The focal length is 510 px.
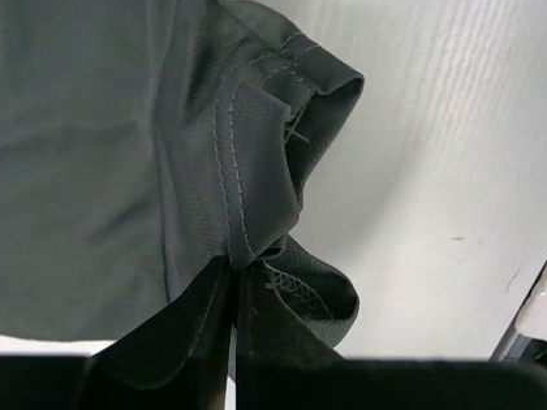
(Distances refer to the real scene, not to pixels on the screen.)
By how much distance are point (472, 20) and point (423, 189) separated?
68mm

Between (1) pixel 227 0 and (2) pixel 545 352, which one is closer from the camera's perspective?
(1) pixel 227 0

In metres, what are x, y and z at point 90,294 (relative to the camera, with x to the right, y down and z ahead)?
(-0.091, 0.045, 0.248)

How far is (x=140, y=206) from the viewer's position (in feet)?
0.73

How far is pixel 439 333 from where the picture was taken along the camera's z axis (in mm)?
257

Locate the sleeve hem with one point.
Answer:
(266,171)

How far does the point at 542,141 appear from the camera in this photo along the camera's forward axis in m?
0.20

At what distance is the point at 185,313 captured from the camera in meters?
0.10

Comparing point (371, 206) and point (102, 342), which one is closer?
point (371, 206)

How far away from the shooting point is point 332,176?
21.3 centimetres

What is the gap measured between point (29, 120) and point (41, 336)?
0.12 metres

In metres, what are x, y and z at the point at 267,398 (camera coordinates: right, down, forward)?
(0.000, 0.016, 0.041)

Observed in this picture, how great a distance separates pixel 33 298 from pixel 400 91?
0.20 metres

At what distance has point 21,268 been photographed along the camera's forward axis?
0.808 ft

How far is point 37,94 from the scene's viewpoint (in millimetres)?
200

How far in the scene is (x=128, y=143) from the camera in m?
0.21

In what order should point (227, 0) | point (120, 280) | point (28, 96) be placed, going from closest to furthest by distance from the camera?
1. point (227, 0)
2. point (28, 96)
3. point (120, 280)

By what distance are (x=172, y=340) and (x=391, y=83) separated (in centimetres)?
14.0
